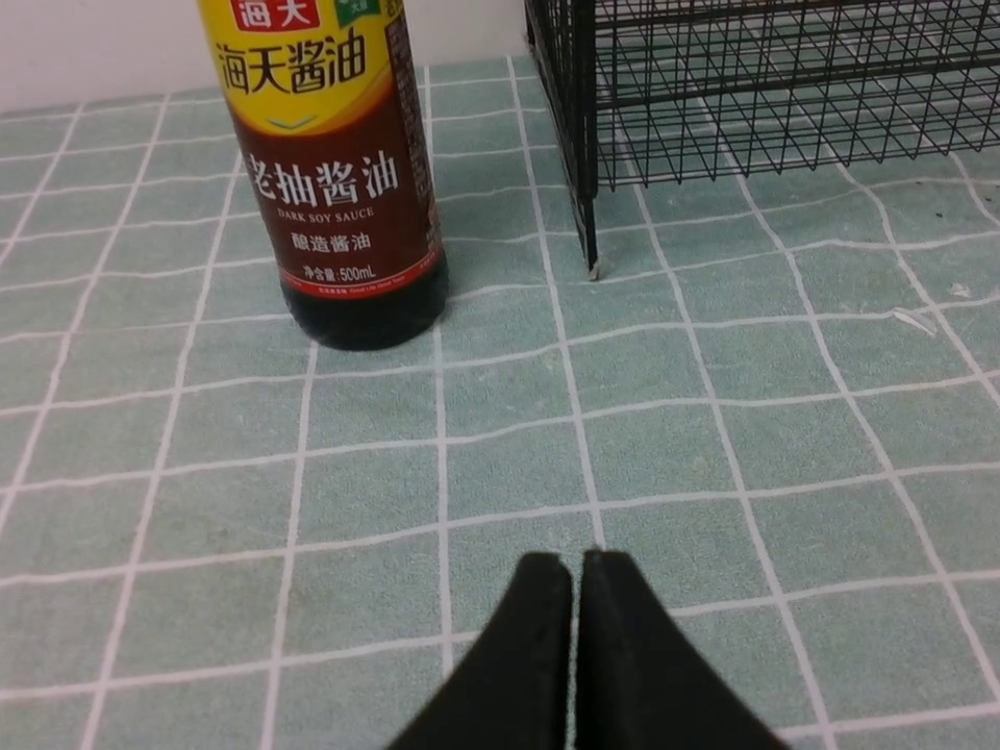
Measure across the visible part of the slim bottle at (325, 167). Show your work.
True span ≈ 5.8 cm
Edges: (251, 181), (426, 150)
Apparent span = √((426 - 251)² + (181 - 150)²) = 178 px
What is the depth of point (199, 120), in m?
0.494
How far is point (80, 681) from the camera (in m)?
0.249
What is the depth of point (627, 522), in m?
0.282
